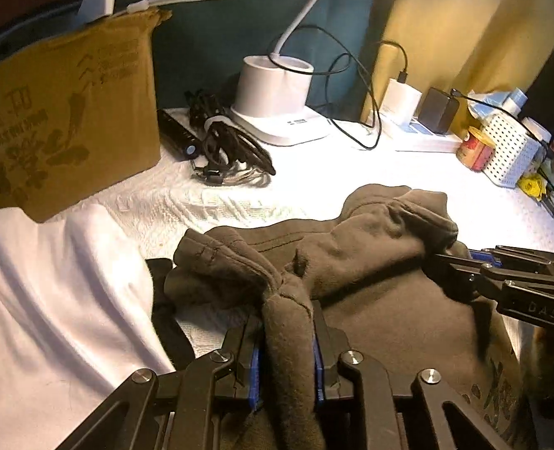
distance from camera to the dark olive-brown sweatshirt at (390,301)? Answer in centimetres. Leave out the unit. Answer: 13.7
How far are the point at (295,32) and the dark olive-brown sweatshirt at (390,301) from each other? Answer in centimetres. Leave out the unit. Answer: 28.1
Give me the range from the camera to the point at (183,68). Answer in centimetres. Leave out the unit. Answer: 23.3
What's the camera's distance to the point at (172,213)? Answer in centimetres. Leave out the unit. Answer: 16.3
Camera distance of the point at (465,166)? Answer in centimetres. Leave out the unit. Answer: 33.5
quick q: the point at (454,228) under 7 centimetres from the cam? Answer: no
